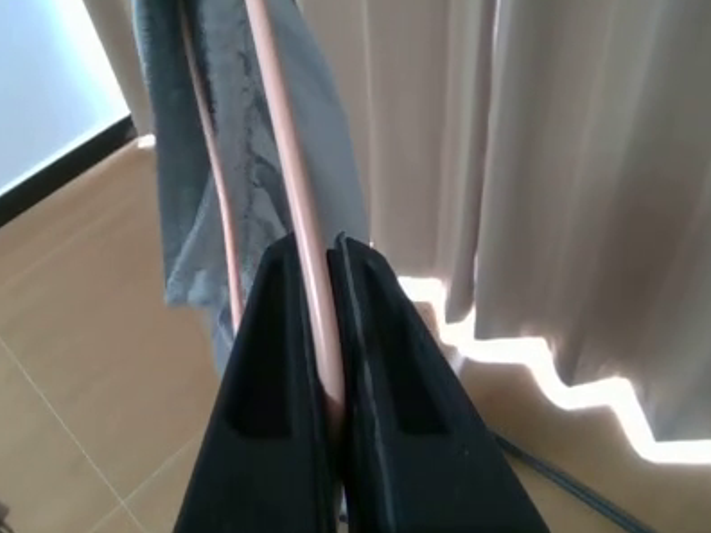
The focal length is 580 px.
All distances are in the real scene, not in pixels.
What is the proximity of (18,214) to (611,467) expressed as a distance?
192.5 cm

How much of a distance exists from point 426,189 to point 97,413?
3.216ft

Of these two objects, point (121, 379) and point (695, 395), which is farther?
point (121, 379)

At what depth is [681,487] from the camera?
1062mm

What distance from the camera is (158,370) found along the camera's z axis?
1445mm

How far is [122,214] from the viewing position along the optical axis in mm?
1857

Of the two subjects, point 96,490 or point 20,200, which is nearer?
point 96,490

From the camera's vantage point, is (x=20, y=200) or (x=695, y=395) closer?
(x=695, y=395)

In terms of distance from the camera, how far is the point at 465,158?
0.886 m

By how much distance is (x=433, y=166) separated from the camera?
3.193ft

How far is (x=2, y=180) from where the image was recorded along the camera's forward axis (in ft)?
6.282

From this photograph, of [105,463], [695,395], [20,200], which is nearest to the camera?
[695,395]

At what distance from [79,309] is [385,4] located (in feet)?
4.188

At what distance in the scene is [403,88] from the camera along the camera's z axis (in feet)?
2.833

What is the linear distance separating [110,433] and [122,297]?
432 millimetres

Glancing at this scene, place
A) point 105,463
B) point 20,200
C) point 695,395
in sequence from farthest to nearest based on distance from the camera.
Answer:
1. point 20,200
2. point 105,463
3. point 695,395

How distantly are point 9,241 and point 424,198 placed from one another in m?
1.513

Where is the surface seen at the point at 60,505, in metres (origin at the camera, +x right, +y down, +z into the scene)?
(-0.668, 0.544, 1.234)

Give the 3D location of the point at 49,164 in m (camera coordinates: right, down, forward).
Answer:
(-1.111, -0.375, 2.002)

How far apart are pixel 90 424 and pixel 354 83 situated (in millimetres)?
1038

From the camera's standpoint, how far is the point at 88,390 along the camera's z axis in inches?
56.39

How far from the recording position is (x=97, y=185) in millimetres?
1964

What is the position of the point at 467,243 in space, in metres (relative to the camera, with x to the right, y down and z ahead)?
(0.189, -0.040, 1.036)
